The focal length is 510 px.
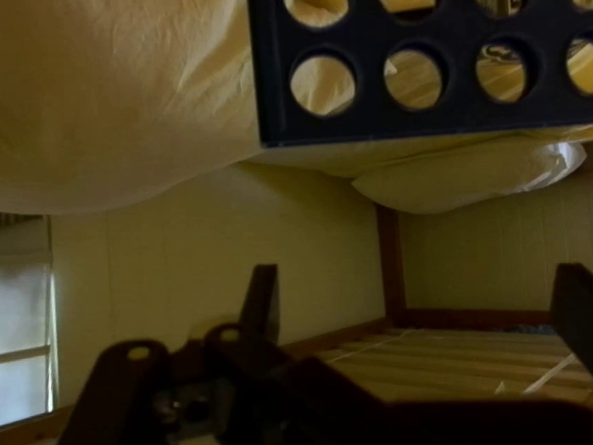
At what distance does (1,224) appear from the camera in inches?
46.13

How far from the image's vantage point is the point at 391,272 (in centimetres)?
223.6

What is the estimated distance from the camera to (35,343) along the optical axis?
121.4cm

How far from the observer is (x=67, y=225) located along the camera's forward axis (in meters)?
1.279

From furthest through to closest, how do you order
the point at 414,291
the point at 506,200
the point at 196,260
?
the point at 414,291
the point at 506,200
the point at 196,260

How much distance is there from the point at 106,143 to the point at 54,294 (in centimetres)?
89.8

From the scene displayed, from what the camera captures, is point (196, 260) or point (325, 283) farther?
point (325, 283)

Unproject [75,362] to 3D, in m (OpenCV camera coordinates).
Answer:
(-0.534, 0.339, 1.276)

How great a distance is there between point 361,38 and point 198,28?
306 millimetres

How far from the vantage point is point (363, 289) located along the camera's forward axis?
83.37 inches

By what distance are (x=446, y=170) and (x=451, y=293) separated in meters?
0.727

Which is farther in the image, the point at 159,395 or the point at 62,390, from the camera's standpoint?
the point at 62,390

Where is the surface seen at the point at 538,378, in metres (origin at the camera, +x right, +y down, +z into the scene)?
(0.653, 0.421, 1.352)

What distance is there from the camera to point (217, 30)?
463 millimetres

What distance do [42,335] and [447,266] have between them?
155.3 centimetres

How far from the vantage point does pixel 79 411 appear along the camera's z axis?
0.094 metres

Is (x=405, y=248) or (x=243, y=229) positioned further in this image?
(x=405, y=248)

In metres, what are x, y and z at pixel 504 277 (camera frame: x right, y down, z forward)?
(0.831, 0.222, 2.006)

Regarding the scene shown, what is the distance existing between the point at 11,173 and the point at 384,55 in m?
0.427

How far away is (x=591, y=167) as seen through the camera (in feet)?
5.873

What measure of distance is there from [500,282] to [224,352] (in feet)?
6.850

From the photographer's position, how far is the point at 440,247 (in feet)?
7.201

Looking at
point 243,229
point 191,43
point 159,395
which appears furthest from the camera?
point 243,229
